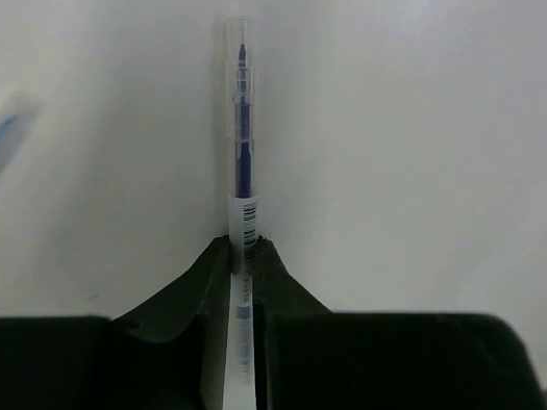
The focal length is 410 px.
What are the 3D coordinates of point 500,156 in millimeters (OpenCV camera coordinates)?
(79, -17, 144)

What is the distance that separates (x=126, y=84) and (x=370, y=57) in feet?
0.24

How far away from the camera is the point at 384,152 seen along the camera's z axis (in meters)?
0.14

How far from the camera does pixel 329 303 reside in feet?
0.56

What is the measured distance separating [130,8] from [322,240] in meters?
0.10

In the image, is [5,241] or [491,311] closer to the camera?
[5,241]

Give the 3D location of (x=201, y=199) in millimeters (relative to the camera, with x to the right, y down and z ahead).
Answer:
(-25, -2, 139)

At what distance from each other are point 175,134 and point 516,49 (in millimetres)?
107

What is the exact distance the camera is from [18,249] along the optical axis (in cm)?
14.0

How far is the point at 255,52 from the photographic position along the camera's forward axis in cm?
11.6

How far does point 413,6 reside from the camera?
11.5 centimetres

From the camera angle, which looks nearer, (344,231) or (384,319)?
(384,319)

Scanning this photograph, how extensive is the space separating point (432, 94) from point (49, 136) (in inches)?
4.70

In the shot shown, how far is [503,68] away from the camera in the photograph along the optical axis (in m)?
0.13

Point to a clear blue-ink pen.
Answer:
[243,136]

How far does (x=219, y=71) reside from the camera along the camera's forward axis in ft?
0.39

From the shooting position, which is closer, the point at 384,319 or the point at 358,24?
the point at 384,319

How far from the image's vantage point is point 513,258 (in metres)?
0.17
